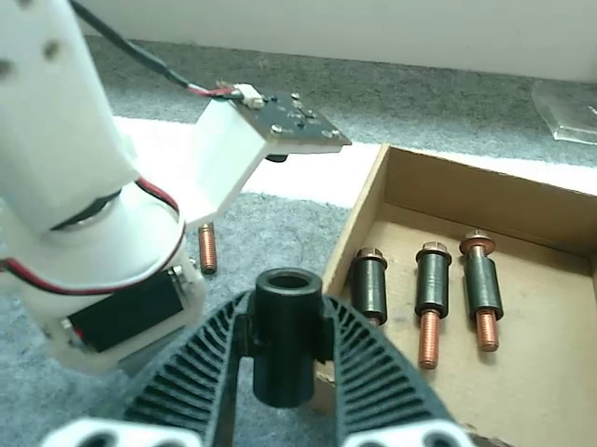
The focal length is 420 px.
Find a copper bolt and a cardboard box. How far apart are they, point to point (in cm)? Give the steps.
Copper bolt: pixel (430, 317), depth ≈ 22.3 cm
Cardboard box: pixel (527, 393), depth ≈ 21.0 cm
Difference across the image ≈ 5.6 cm
Depth difference = 22.3 − 21.0 = 1.3 cm
Total distance = √(difference across the image² + depth difference²) = √(5.6² + 1.3²) = 5.7 cm
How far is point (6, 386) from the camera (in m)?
0.21
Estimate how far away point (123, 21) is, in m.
0.45
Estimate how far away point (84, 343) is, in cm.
12.9
